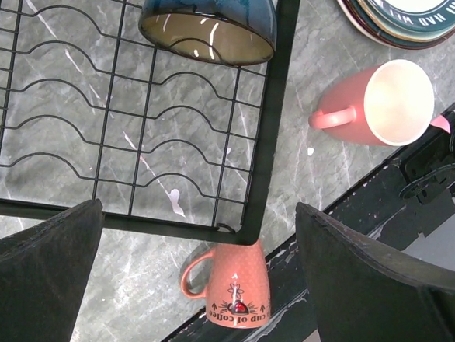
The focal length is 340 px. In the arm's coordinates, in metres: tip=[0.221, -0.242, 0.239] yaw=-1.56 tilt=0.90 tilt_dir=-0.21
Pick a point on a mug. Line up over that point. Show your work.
Mug: pixel (235, 291)
Spot straight below the gripper: (151, 183)
Gap right in the image ≈ 0.081 m
Gap up in the image ≈ -0.107 m
Image right, in the arm's axes = (cos(yaw), sin(yaw)) = (cos(-1.56), sin(-1.56)) = (0.011, -1.000)
Image up, in the arm's axes = (-sin(yaw), cos(yaw)) = (1.000, 0.011)
Move = gap right × image right + gap up × image up = 0.081 × (0.011, -1.000) + (-0.107) × (1.000, 0.011) = (-0.106, -0.082) m
Target = tip + move = (0.221, -0.242) + (-0.106, -0.082) = (0.115, -0.324) m
Distance to move = √((-0.106)² + (-0.082)²) = 0.134 m
Lined up before the move (within 0.02 m)? 0.134 ≥ 0.02, so no
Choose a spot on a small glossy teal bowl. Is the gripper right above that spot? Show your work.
Small glossy teal bowl: pixel (206, 37)
Spot straight below the gripper: (151, 183)
Gap right in the image ≈ 0.050 m
Gap up in the image ≈ 0.145 m
Image right, in the arm's axes = (cos(yaw), sin(yaw)) = (cos(-1.56), sin(-1.56)) = (0.011, -1.000)
Image up, in the arm's axes = (-sin(yaw), cos(yaw)) = (1.000, 0.011)
Move = gap right × image right + gap up × image up = 0.050 × (0.011, -1.000) + 0.145 × (1.000, 0.011) = (0.146, -0.048) m
Target = tip + move = (0.221, -0.242) + (0.146, -0.048) = (0.367, -0.290) m
Distance to move = √(0.146² + (-0.048)²) = 0.154 m
Lined up (within 0.02 m)? 0.154 ≥ 0.02, so no
